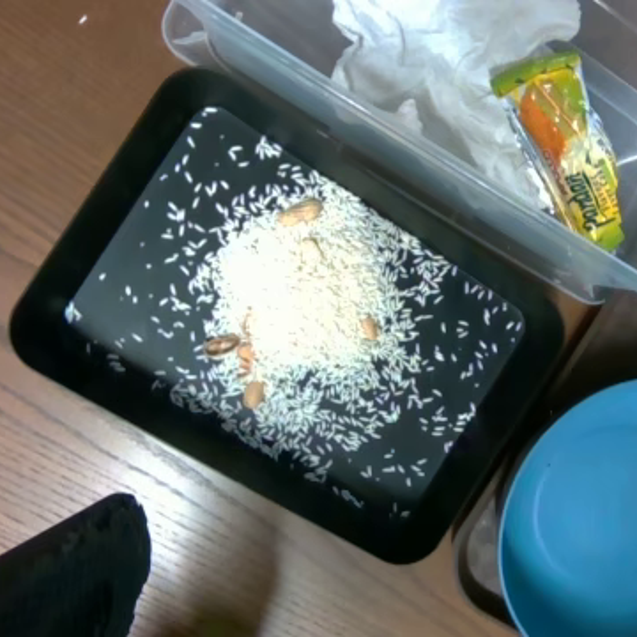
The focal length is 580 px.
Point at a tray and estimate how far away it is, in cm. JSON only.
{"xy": [108, 335], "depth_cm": 33.9}
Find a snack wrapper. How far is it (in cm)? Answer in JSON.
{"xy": [540, 89], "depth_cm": 32.9}
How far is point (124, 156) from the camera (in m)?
0.329
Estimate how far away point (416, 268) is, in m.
0.369
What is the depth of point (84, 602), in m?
0.078
